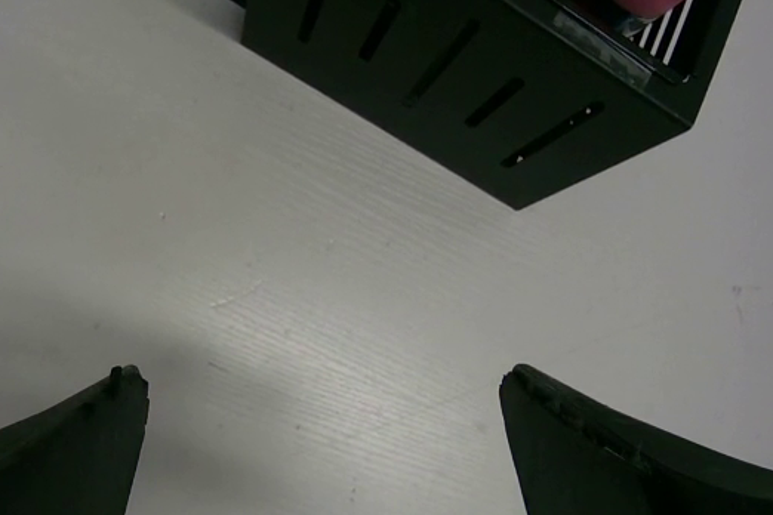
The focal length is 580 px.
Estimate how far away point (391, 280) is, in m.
0.323
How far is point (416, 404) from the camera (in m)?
0.317
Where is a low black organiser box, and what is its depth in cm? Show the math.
Location: (413, 48)
Edges: (283, 69), (714, 69)
Apparent size = 714 − 283 = 431 px
Physical size ≈ 20.2 cm
Distance = focal length × physical size / apparent size = 580 × 20.2 / 431 = 27.2 cm
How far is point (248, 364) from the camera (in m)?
0.299
